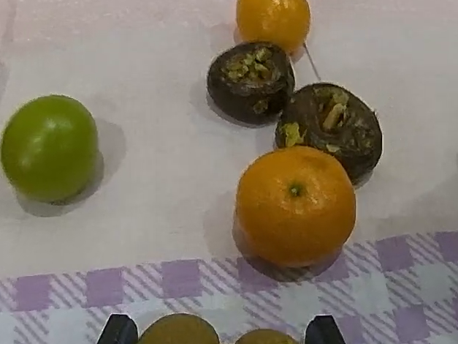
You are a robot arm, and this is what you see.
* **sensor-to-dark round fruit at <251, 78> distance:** 17 cm
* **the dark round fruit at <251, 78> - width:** 3 cm
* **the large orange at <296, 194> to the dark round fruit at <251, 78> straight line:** 6 cm
